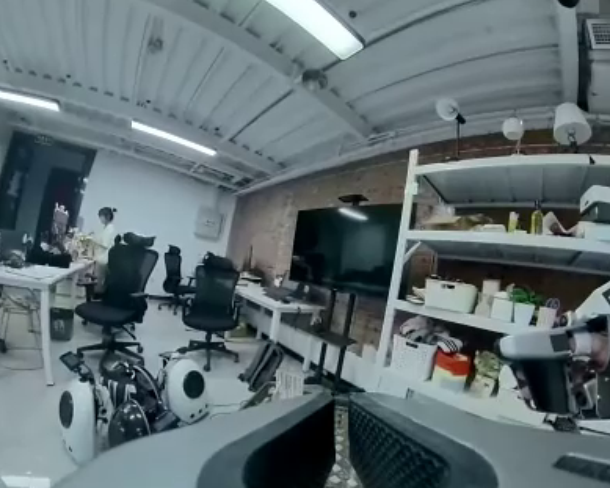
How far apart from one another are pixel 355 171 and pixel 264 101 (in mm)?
1345

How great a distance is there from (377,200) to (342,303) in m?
1.16

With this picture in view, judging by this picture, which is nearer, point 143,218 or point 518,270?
point 518,270

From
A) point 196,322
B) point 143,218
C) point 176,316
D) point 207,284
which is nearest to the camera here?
point 196,322

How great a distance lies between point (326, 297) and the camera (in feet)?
8.44

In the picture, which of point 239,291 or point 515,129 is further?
point 239,291

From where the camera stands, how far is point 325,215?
2129 mm

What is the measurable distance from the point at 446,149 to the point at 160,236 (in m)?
4.96

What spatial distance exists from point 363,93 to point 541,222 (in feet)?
6.62

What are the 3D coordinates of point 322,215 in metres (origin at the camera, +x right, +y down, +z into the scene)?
(0.153, -0.259, 2.156)

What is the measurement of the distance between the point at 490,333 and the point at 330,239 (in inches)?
57.47

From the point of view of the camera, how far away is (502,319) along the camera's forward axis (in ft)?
2.85

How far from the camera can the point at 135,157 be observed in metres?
4.04

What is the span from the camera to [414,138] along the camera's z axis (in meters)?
2.10

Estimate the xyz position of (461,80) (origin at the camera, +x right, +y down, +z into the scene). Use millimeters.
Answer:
(1261, -1458, 1580)

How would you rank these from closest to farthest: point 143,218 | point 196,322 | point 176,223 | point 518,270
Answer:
point 518,270 < point 196,322 < point 143,218 < point 176,223

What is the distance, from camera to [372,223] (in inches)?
68.93

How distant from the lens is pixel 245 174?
468.3 centimetres

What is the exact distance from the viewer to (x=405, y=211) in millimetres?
1366

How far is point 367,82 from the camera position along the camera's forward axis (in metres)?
2.00

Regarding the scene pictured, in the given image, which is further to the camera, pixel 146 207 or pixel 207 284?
pixel 146 207

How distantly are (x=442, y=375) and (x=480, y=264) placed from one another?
94.9 centimetres

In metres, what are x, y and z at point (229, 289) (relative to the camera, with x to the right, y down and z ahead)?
(-0.905, 0.526, 2.769)
